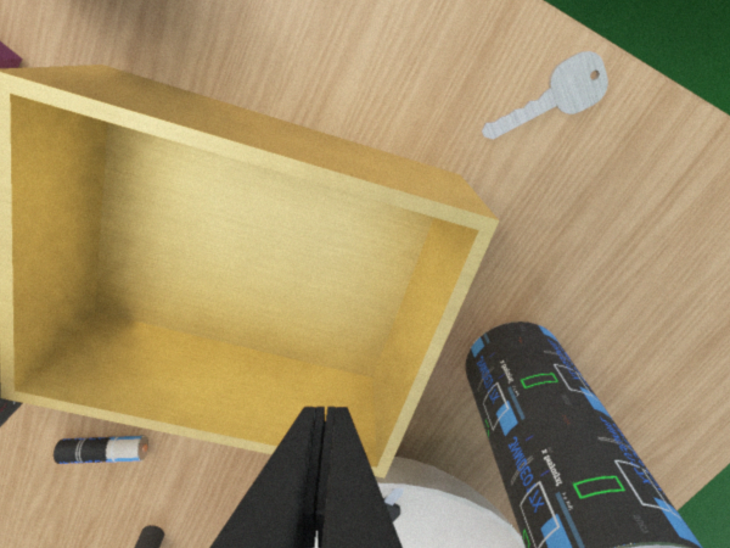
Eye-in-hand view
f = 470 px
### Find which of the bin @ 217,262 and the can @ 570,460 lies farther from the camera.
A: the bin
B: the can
A

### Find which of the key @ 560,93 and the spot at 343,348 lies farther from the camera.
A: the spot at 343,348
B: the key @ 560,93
A

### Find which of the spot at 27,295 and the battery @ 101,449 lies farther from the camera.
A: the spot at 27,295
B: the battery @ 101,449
B

